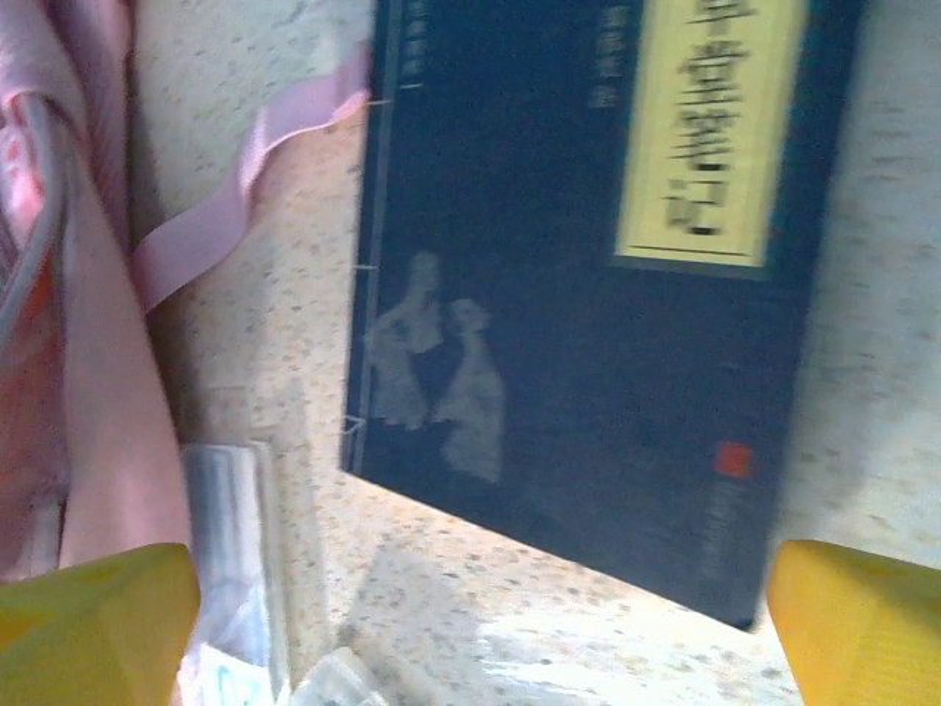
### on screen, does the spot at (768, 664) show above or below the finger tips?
The spot at (768, 664) appears below the finger tips in the picture.

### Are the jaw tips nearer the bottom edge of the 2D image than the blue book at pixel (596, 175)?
Yes.

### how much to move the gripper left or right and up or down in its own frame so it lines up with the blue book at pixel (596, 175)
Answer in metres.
You'd move 0.027 m to the right and 0.051 m up.

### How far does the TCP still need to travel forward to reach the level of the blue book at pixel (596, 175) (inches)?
2.8 in or so.

